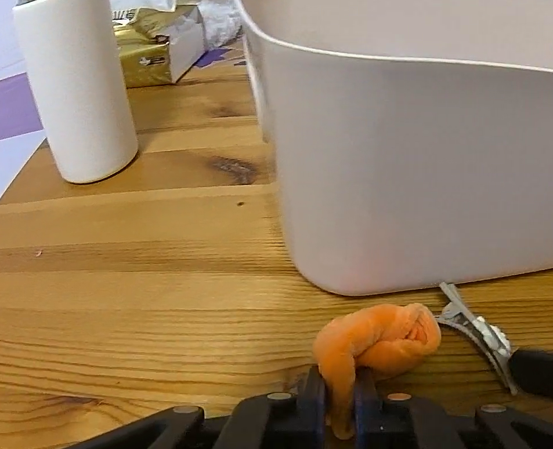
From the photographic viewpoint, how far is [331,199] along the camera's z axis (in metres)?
0.148

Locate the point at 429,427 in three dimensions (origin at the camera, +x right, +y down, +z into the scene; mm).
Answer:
(32, 43, 80)

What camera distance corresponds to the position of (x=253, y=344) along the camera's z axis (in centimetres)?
18.1

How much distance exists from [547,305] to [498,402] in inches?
2.52

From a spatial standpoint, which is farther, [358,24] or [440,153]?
[358,24]

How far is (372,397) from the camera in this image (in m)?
0.109

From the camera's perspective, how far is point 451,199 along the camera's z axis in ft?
0.478

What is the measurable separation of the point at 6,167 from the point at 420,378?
0.670 meters

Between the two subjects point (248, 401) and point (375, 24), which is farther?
point (375, 24)

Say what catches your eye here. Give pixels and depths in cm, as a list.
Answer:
- bin (484, 174): 13.7 cm
- table (119, 272): 22.0 cm

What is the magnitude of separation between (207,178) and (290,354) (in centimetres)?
14.2

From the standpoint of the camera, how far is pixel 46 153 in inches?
13.04

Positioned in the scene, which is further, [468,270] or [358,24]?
[358,24]

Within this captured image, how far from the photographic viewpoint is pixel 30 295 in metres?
0.212

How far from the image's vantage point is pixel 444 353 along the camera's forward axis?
167 millimetres

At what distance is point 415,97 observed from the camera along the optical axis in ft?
0.377

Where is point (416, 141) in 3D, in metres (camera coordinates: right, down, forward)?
(0.042, -0.026, 0.127)

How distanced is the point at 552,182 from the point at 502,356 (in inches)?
2.92
